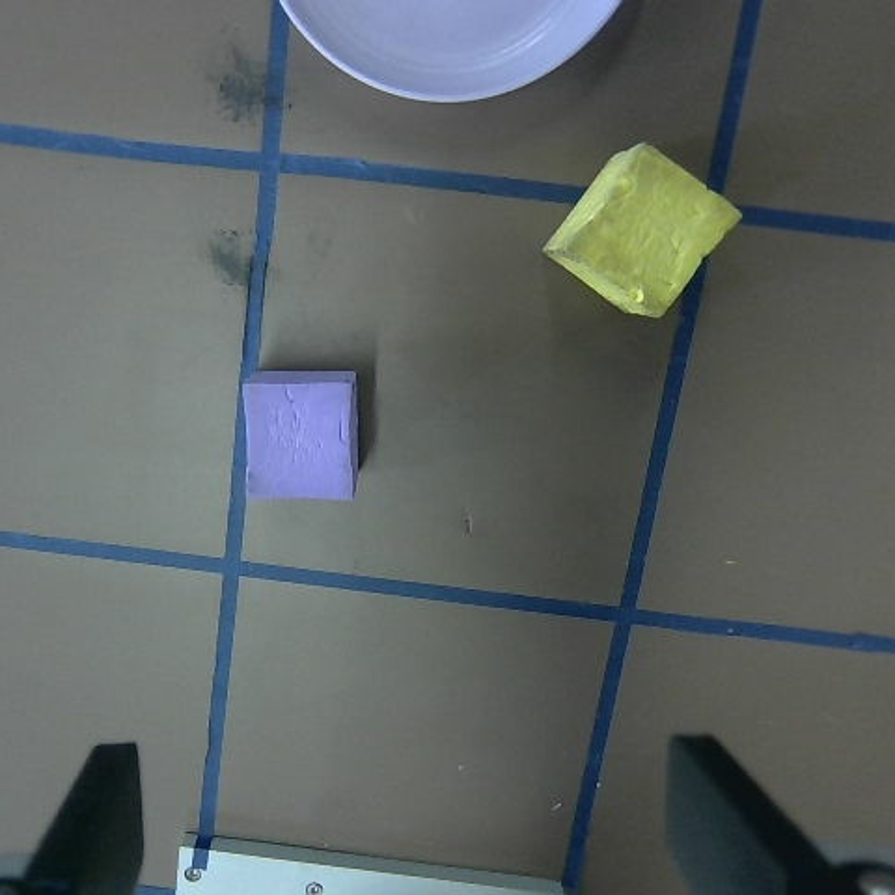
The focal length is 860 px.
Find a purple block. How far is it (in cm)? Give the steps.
Position in the image: (301, 414)
Edge pixels: (300, 371), (300, 496)
Size in pixels = 496 - 371 = 125 px
Physical size ≈ 6.5 cm
Depth = focal length · physical size / size in pixels = 860 · 6.5 / 125 = 44.7 cm
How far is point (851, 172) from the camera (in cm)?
46.0
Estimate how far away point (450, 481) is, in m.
0.508
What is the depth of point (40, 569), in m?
0.532
